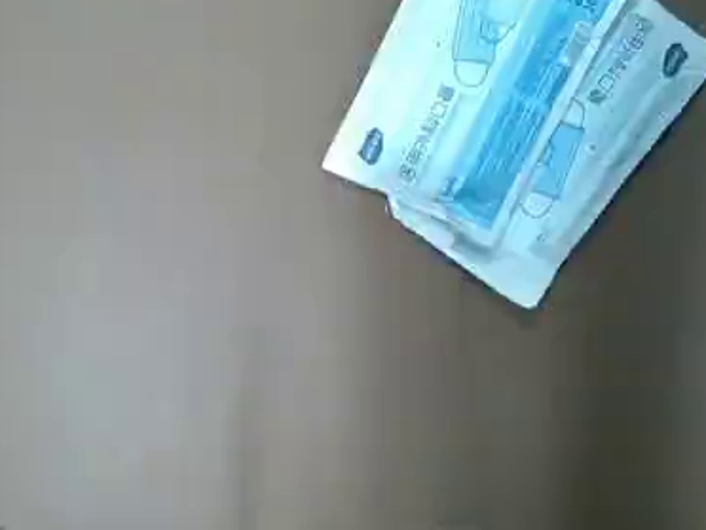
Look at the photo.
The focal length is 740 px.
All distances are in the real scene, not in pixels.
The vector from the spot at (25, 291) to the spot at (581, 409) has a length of 46.6 cm.
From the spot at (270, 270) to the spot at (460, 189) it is 15.9 cm.
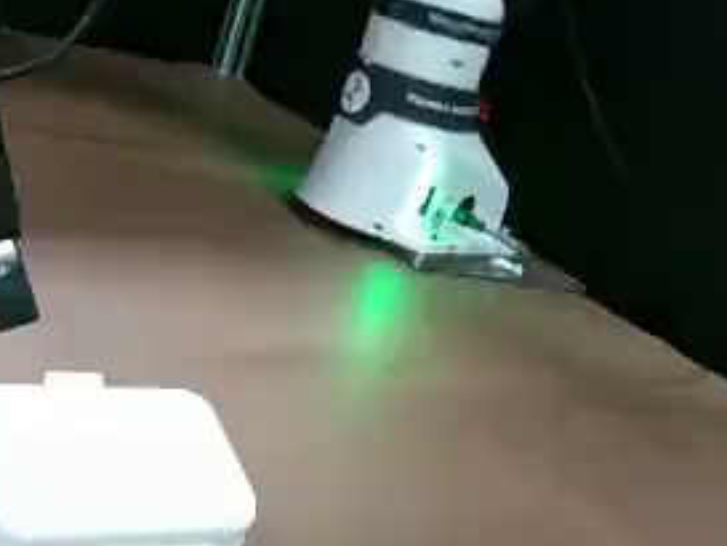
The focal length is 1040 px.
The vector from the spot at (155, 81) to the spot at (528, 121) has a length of 53.7 cm.
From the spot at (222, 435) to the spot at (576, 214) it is 63.6 cm.
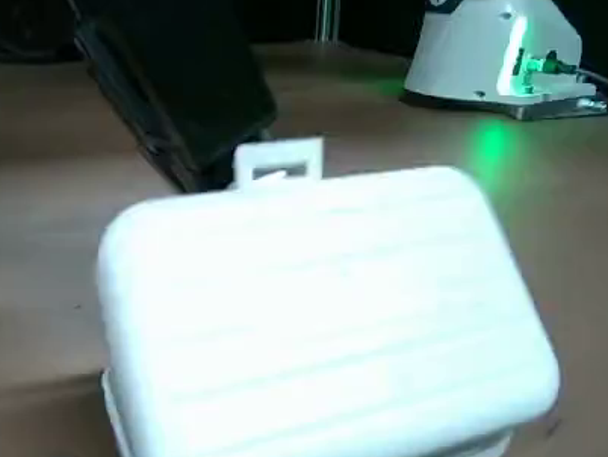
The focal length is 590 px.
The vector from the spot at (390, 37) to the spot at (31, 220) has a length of 94.6 cm.
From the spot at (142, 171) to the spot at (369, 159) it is 17.5 cm.
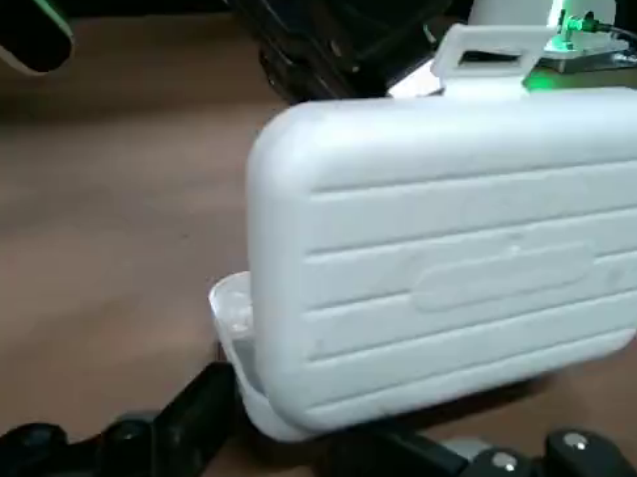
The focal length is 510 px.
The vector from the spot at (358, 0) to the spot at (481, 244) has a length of 5.9 cm.
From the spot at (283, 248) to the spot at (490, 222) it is 4.2 cm.
